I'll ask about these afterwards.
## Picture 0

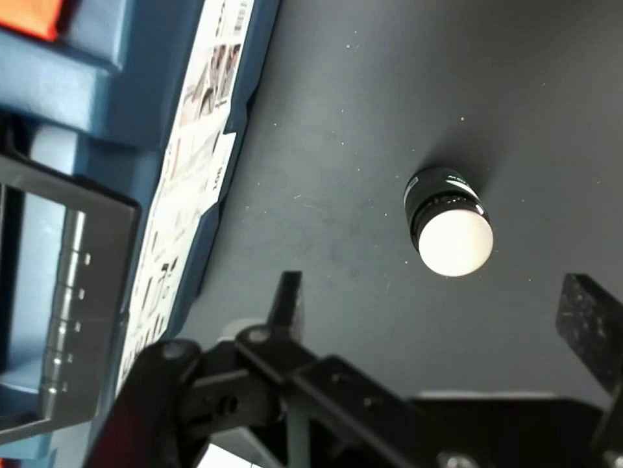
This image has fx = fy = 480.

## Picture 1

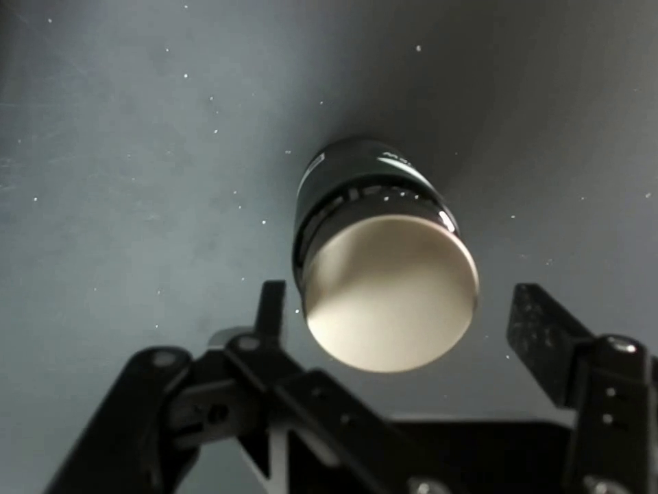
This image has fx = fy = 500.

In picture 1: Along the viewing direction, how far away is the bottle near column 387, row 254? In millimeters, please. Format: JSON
{"value_mm": 153}
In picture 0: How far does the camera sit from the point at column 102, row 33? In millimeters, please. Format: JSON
{"value_mm": 199}
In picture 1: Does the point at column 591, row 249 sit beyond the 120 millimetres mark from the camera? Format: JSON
{"value": true}
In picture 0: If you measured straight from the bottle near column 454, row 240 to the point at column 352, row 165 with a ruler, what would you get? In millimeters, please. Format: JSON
{"value_mm": 146}
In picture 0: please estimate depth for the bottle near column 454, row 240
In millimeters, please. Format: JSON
{"value_mm": 350}
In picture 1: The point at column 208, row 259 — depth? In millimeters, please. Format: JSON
{"value_mm": 280}
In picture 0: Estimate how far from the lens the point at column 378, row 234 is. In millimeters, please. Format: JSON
{"value_mm": 482}
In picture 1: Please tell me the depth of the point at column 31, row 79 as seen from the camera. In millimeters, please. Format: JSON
{"value_mm": 242}
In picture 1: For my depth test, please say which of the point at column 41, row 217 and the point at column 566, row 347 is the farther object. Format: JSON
{"value": "point at column 41, row 217"}
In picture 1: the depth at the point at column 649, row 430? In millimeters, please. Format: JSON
{"value_mm": 87}
